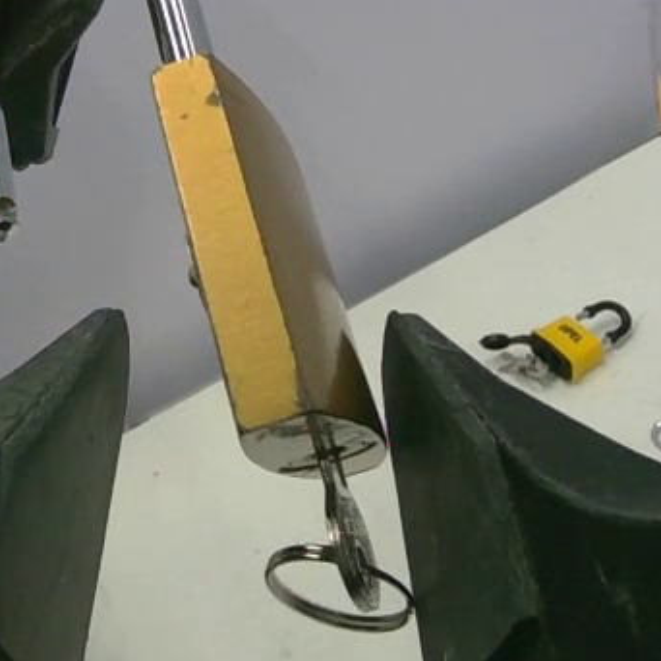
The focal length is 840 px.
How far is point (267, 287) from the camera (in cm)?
10.1
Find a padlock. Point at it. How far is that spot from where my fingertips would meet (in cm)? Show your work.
Where the fingertips would meet: at (253, 331), depth ~ 14.9 cm
Padlock: at (569, 346), depth ~ 65.6 cm
Ahead = object depth - fingertip depth = 65.6 - 14.9 = 50.7 cm
Right of the fingertips ~ 23.7 cm
Down from the fingertips ~ 7.4 cm
Distance = sqrt(ahead**2 + right**2 + down**2) = sqrt(50.7**2 + 23.7**2 + 7.4**2) = 56.5 cm
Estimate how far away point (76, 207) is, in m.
0.735
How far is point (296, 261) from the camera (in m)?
0.109
